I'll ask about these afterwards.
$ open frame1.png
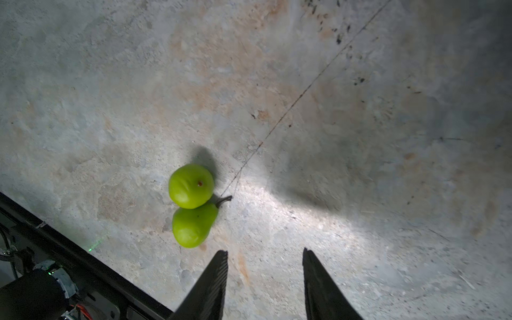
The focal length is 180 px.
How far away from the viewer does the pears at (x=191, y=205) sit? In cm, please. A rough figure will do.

13 centimetres.

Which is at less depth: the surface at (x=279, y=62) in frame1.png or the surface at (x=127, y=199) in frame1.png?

The surface at (x=279, y=62) in frame1.png.

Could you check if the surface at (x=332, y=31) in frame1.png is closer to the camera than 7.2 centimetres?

No.

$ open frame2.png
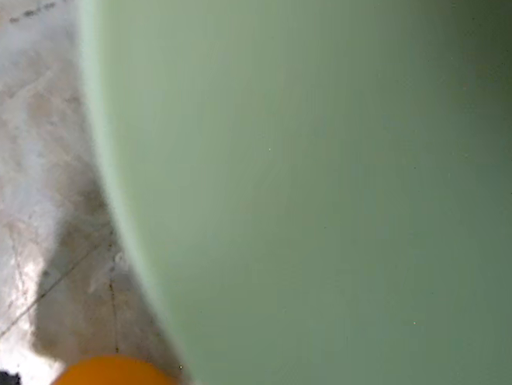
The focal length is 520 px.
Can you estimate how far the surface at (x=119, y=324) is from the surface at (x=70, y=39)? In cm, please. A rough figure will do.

5 centimetres.

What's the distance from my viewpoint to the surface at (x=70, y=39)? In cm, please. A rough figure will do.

8 centimetres.

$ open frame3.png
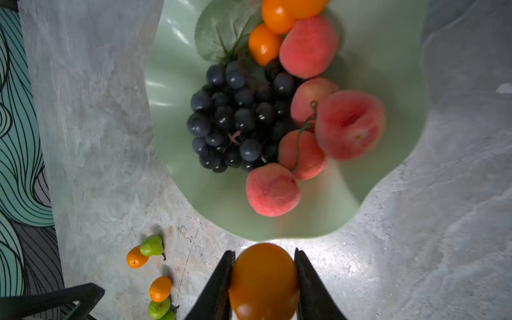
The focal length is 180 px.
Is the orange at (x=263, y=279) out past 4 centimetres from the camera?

Yes.

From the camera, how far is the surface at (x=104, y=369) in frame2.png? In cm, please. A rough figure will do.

9 centimetres.

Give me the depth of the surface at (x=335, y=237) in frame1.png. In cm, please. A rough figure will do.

13 centimetres.

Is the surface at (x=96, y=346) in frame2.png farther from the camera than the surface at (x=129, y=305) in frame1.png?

No.

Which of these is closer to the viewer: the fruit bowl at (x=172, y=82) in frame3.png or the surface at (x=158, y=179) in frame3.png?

The fruit bowl at (x=172, y=82) in frame3.png.

